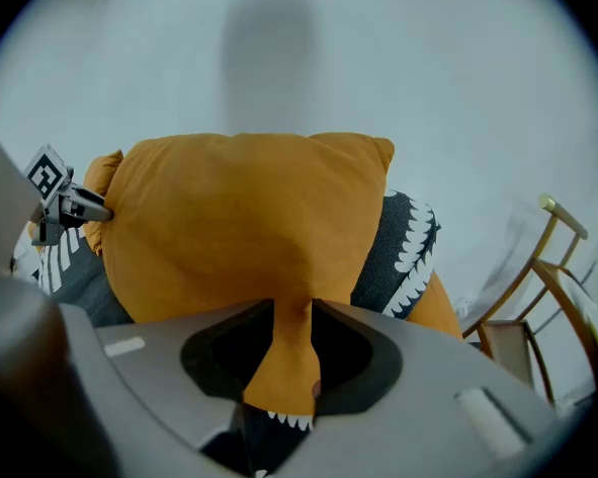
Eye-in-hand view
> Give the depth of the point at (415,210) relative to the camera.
Maybe 21.6 cm.
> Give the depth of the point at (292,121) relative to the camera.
Maybe 22.9 cm.
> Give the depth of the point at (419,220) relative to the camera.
Maybe 21.5 cm.
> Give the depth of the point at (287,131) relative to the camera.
Maybe 24.1 cm.
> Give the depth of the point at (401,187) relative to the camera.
Maybe 24.1 cm.
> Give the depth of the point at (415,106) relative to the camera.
Maybe 16.0 cm.
